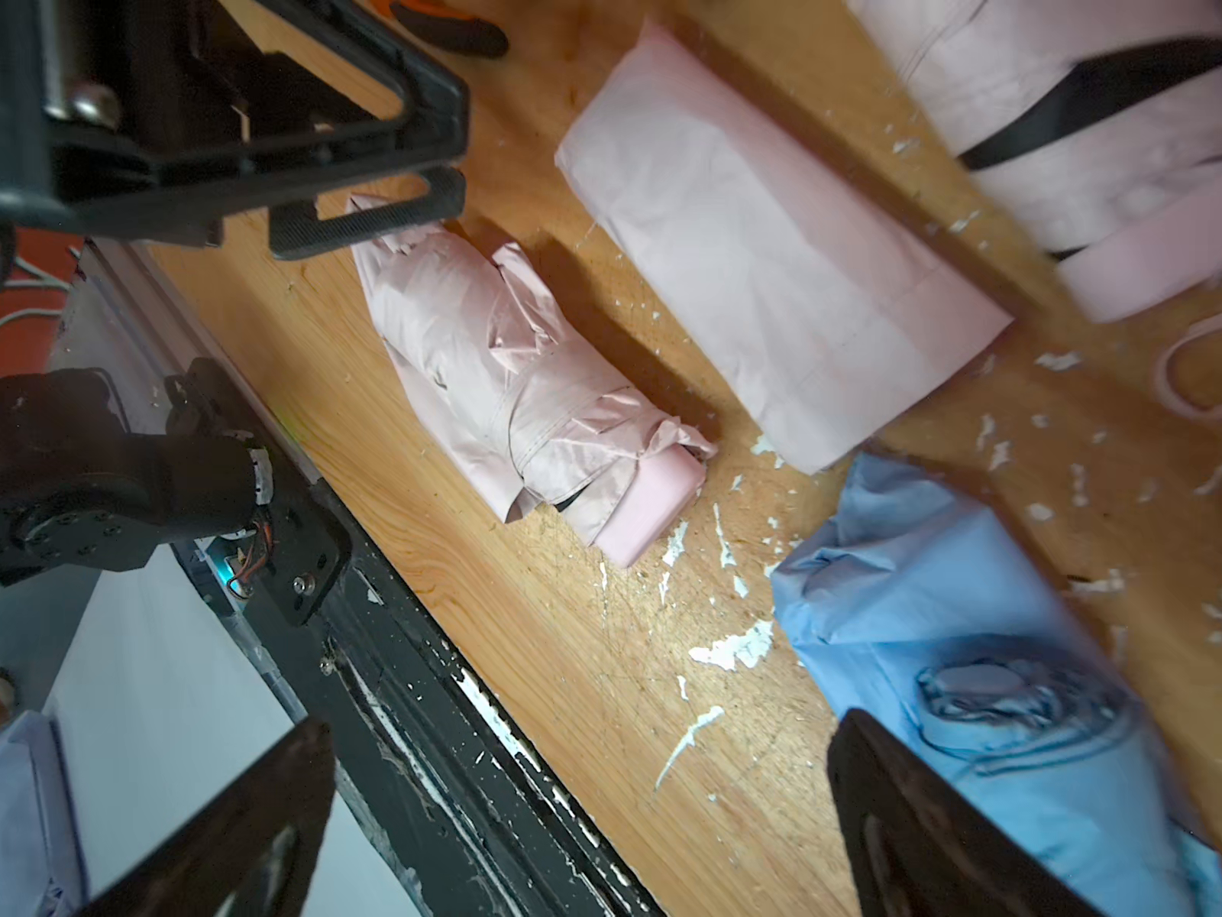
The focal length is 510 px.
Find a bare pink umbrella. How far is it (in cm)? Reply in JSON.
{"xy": [528, 381], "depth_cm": 21.5}
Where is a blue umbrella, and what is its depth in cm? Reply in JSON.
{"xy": [1019, 714], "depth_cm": 14.5}
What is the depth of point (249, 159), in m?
0.110
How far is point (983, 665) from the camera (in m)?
0.166
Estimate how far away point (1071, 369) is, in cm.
17.9
